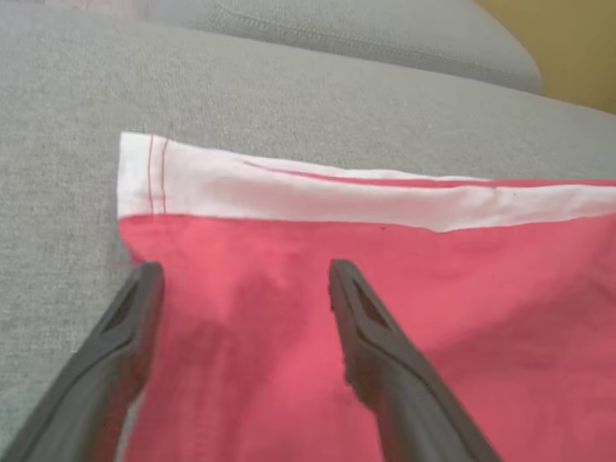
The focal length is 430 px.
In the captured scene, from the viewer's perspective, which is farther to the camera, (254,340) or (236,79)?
(236,79)

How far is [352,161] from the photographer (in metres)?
0.238

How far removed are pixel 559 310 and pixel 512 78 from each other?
22.12 inches

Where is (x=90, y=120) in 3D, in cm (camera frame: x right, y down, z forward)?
(-10.4, -5.4, 19.3)

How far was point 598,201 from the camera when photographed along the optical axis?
22.6 cm

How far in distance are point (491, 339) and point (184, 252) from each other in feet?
0.382

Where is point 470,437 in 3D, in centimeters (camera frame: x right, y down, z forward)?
(2.4, 3.1, 6.6)

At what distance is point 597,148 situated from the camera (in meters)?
0.387

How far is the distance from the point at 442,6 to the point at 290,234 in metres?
0.628

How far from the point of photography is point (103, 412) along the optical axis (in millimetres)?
65

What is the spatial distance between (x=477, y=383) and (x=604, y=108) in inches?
27.29

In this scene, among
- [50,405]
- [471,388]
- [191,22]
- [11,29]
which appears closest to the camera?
[50,405]

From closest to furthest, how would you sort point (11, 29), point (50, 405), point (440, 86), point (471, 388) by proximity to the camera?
1. point (50, 405)
2. point (471, 388)
3. point (11, 29)
4. point (440, 86)

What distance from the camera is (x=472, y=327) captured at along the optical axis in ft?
0.538

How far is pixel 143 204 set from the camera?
5.84 inches

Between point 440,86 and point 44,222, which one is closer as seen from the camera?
point 44,222

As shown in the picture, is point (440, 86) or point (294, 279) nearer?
point (294, 279)

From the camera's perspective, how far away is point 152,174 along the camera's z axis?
0.501 ft

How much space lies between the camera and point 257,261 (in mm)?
154

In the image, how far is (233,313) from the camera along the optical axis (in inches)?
5.27

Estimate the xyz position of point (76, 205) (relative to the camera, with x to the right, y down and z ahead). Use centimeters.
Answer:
(-9.1, -1.0, 15.7)

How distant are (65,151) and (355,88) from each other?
0.209 m

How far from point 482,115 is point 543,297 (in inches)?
8.46
